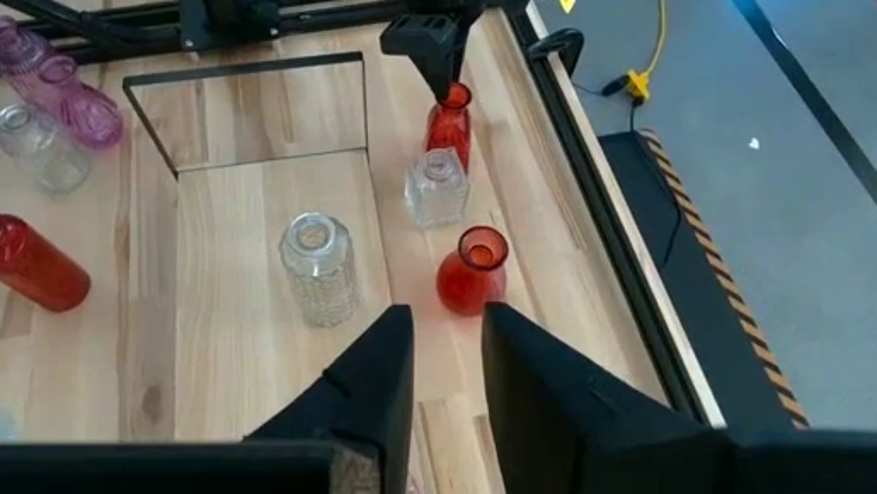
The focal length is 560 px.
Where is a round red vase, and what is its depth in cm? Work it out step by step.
Location: (4, 246)
Opposite edges: (8, 286), (40, 233)
Size in the image = sqrt((40 - 8)^2 + (286 - 233)^2) = 62 px
True size: about 5.3 cm
Distance = focal length * true size / size in the image = 560 * 5.3 / 62 = 47.9 cm
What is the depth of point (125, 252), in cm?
58.1
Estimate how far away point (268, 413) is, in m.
0.467
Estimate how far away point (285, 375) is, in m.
0.482
